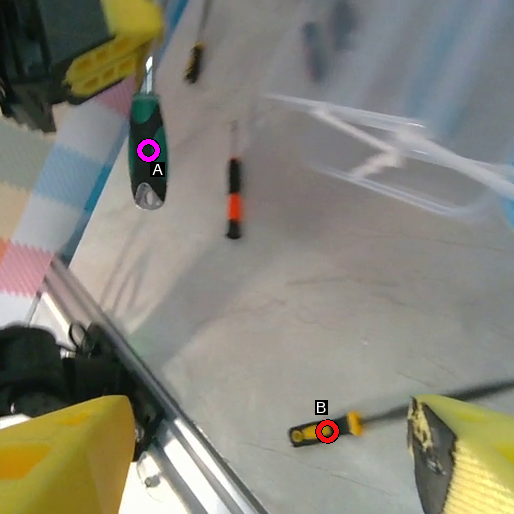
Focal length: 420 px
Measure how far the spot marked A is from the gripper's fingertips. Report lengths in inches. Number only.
7.3
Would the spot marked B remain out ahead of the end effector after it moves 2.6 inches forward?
yes
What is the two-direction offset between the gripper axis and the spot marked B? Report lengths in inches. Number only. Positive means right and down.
+1.8, +7.0
